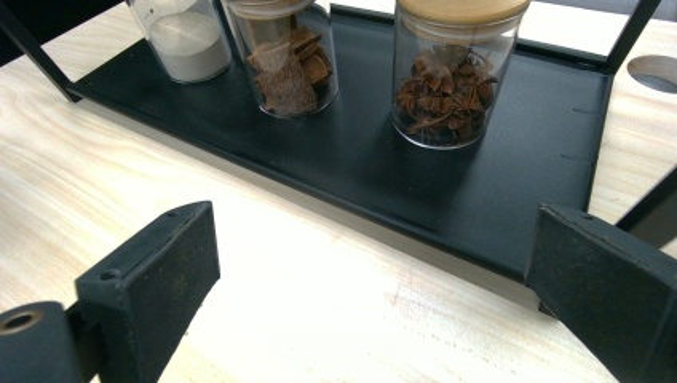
In this image, which is closer: the spot at pixel (x=376, y=252) or the spot at pixel (x=285, y=93)?
spot at pixel (x=376, y=252)
In this image, which is closer: the spot at pixel (x=553, y=260) or the spot at pixel (x=586, y=133)?
spot at pixel (x=553, y=260)
So how far away from us is the spot at pixel (x=581, y=184) in this picture (inches)? Number only.
7.6
depth of the spot at pixel (x=384, y=174)
(in inches) Number only.
8.3
How far back from the lens is the spot at pixel (x=296, y=243) (inches)? Number only.
7.8
The spot at pixel (x=285, y=93) and the spot at pixel (x=553, y=260): distance (inches)? Number only.
7.6
Compute the norm of the vector from the spot at pixel (x=296, y=243) to the spot at pixel (x=581, y=184). (in inches) Number only.
6.5
